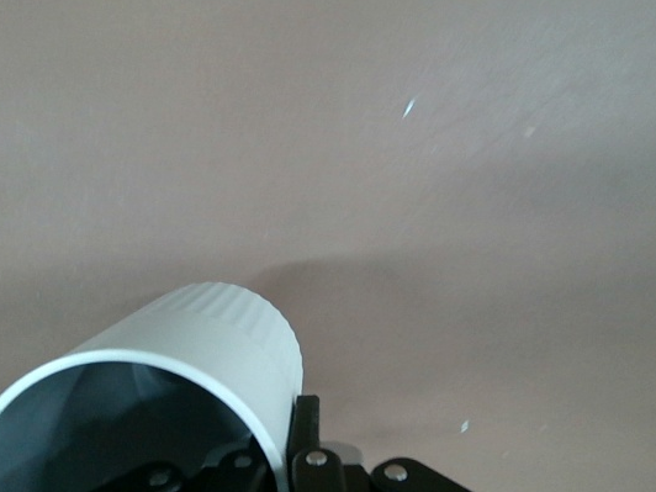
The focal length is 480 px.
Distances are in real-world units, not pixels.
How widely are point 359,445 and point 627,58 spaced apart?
0.834 feet

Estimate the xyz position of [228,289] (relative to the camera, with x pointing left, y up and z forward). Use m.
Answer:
(0.048, -0.021, 0.231)

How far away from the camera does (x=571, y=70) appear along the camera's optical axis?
249 mm

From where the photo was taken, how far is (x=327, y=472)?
11.1 centimetres

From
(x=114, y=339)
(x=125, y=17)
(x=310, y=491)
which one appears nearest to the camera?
(x=310, y=491)

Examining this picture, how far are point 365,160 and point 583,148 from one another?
11.7 cm

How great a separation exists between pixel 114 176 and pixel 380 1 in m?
0.166

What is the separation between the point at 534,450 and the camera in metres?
0.275

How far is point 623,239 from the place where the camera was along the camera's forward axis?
260mm

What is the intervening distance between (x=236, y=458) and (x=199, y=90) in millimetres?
190

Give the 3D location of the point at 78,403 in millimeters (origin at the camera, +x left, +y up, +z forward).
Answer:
(89, -56, 168)

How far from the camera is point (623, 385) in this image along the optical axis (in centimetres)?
27.1

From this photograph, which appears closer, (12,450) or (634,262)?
(12,450)

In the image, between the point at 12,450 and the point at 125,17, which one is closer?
the point at 12,450

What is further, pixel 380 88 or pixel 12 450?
pixel 380 88

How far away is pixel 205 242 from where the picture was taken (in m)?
0.254

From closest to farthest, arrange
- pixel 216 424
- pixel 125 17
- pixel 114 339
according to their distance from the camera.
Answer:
pixel 114 339 < pixel 216 424 < pixel 125 17

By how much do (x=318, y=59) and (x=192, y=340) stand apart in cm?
16.8

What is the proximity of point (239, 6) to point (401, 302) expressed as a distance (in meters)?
0.176

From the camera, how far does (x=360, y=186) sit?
0.834 ft

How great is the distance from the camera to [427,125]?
9.89 inches

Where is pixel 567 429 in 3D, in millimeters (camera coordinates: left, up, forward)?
(-138, -106, 273)

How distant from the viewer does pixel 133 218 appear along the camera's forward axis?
0.253 meters
